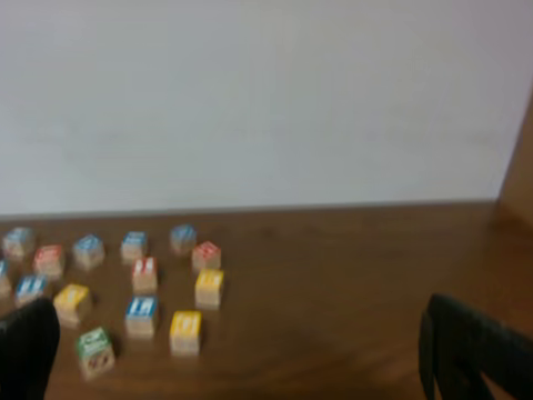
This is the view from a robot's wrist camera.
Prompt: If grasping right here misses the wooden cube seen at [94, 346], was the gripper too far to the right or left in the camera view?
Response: right

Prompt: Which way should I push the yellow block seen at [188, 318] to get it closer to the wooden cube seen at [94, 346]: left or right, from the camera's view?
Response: left

